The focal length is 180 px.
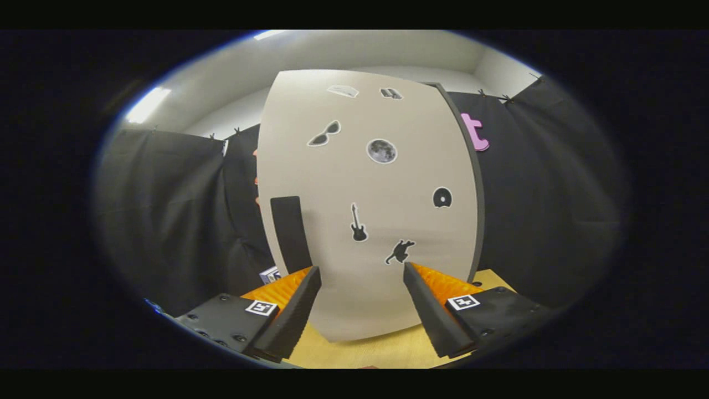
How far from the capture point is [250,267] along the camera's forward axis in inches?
39.29

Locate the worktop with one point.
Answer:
(382, 350)

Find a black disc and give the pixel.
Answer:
(442, 197)

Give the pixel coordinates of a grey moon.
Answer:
[381, 151]

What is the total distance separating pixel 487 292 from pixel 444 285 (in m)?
0.033

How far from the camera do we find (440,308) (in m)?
0.077

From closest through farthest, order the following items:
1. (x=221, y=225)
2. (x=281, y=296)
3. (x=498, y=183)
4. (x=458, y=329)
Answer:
(x=458, y=329)
(x=281, y=296)
(x=498, y=183)
(x=221, y=225)

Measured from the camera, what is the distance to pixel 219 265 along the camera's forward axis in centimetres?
88.2

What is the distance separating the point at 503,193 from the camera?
68.6 centimetres

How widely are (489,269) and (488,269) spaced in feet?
0.042

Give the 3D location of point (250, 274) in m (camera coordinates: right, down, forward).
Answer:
(-0.728, 0.524, 0.987)

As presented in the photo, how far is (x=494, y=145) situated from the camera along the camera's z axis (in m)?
0.677

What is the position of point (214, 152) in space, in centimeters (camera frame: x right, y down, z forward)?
(-109.3, -47.4, 98.5)

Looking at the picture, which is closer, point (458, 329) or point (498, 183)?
point (458, 329)

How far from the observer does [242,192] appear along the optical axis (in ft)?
3.394

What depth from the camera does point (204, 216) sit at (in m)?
0.858

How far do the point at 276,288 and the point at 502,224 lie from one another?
3.224 feet

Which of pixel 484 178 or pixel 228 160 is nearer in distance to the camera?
pixel 484 178

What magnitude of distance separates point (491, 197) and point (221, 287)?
67.56 inches

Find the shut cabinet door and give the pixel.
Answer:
[365,221]

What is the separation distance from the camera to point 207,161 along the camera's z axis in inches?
36.48
